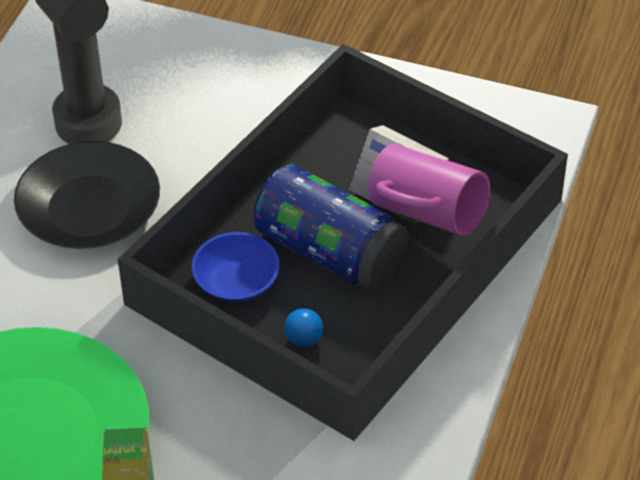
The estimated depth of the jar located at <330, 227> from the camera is 1.89 meters.
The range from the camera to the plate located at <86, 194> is 2.02 meters.
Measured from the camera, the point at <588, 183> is 3.13 meters away.
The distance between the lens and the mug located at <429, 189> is 1.87 meters.
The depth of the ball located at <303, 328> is 1.85 meters.
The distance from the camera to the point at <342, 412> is 1.78 meters.
